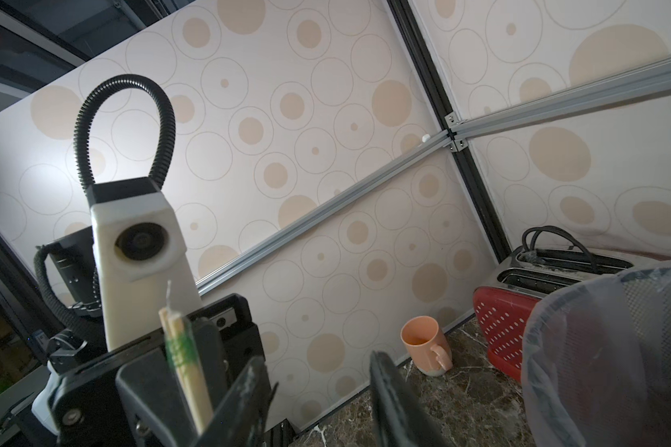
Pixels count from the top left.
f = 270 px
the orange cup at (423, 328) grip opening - 3.3 in
